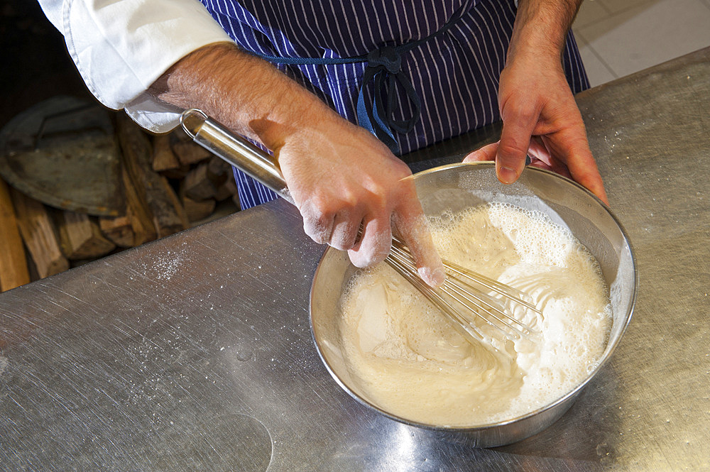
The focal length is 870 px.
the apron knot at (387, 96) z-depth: 976 mm
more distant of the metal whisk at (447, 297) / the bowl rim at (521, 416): the metal whisk
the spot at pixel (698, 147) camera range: 921 mm
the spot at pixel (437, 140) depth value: 1013 mm
